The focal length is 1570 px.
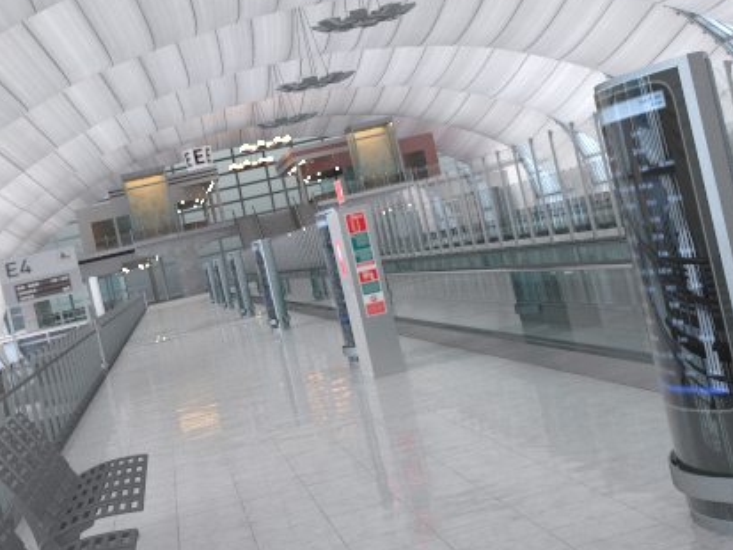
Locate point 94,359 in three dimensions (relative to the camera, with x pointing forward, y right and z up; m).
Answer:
(29.12, -4.98, -1.54)

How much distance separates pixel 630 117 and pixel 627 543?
1.76 metres

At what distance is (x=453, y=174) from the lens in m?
24.4

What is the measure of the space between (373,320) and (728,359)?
10.7m

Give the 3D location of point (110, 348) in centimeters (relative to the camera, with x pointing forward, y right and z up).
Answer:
(3683, -593, -170)

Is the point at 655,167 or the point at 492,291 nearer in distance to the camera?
the point at 655,167

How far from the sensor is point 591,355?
481 inches

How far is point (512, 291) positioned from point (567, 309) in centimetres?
196

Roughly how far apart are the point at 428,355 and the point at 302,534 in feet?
31.1

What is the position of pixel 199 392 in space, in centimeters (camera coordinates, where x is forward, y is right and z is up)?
(2024, -213, -150)

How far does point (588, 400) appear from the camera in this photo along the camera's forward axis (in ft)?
36.5

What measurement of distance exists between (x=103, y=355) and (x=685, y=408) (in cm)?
2656

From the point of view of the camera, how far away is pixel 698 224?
19.6 ft

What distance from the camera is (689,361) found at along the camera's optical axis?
6.20 metres

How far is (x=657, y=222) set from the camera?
6.19 m

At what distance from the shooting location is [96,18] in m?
61.4

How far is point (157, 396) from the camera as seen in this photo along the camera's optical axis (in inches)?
841

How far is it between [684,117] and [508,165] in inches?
580

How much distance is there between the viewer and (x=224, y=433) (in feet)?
47.7
